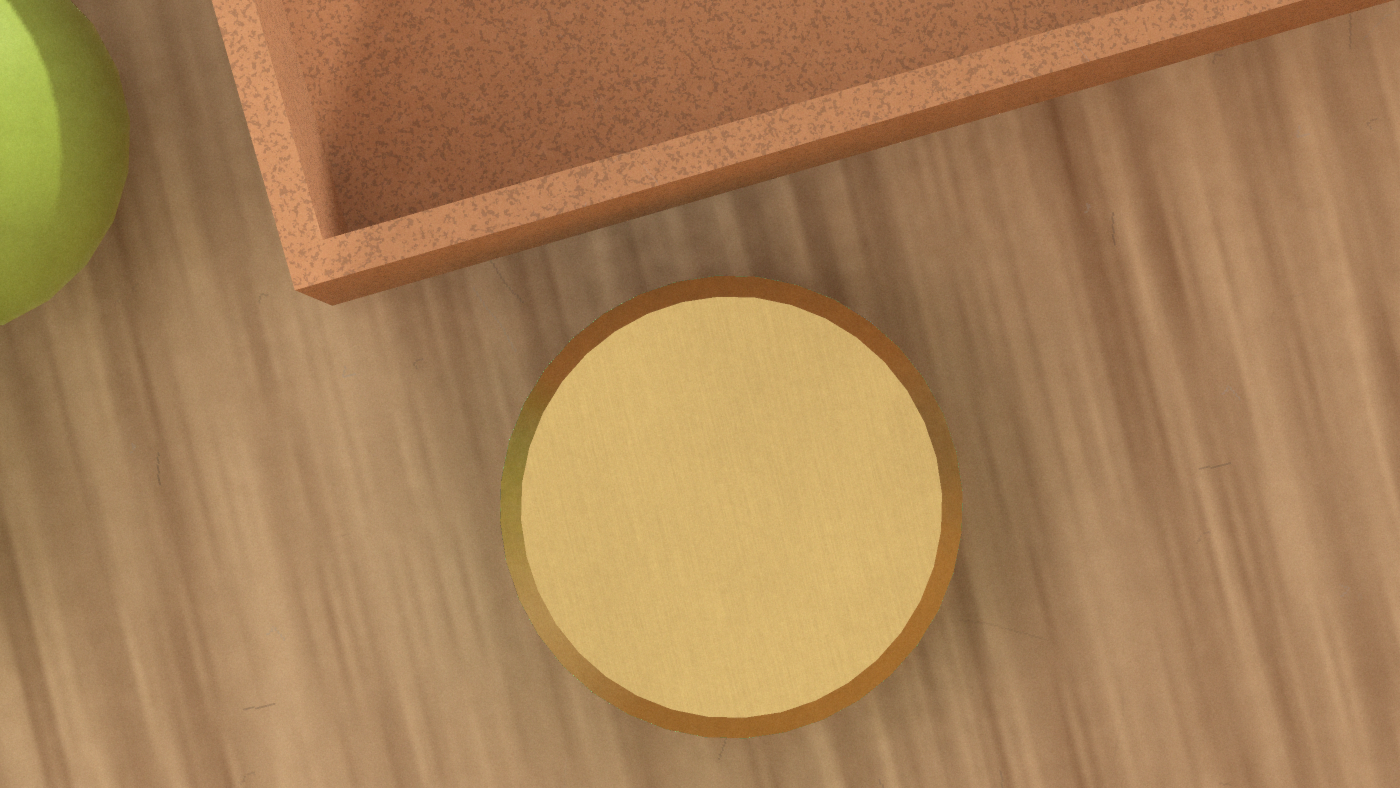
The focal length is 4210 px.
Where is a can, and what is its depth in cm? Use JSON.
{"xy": [731, 506], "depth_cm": 76.9}
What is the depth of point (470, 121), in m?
0.802
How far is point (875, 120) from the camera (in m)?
0.730
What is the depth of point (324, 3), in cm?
80.2
